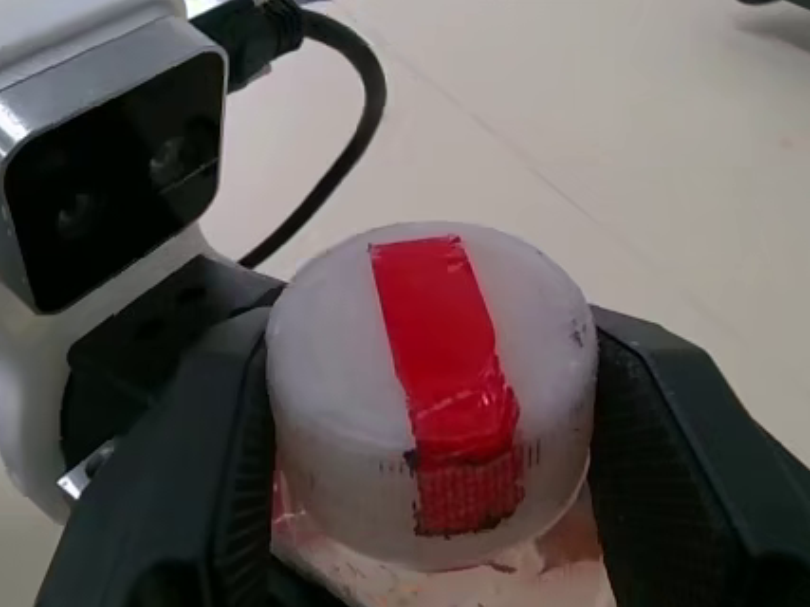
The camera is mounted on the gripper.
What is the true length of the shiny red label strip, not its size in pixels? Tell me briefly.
About 34 millimetres, I think.
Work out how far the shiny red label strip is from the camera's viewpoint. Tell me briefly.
Roughly 75 millimetres.
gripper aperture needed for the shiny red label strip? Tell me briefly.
The shiny red label strip: about 11 millimetres.
